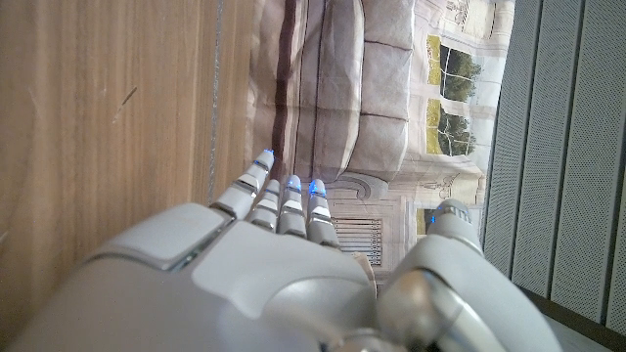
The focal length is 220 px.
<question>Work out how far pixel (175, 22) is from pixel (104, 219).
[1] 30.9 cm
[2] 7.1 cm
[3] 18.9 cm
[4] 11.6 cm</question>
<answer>[3]</answer>
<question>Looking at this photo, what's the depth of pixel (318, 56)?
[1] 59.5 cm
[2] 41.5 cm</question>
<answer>[1]</answer>
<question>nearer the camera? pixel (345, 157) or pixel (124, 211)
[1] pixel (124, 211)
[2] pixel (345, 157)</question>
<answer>[1]</answer>
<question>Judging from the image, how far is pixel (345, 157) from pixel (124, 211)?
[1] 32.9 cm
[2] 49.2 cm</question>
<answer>[2]</answer>
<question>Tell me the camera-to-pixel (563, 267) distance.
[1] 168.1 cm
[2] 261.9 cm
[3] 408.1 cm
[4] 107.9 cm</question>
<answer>[4]</answer>
